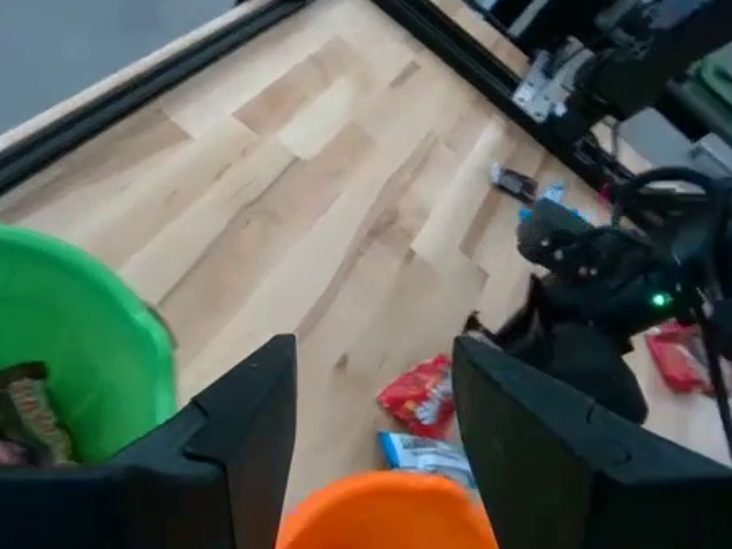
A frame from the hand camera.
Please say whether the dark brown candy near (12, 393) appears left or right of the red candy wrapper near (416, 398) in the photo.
left

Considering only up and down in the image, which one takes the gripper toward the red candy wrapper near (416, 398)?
down

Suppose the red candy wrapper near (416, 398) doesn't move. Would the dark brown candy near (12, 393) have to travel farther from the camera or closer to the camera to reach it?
farther

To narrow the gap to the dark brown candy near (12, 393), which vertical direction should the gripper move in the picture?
down

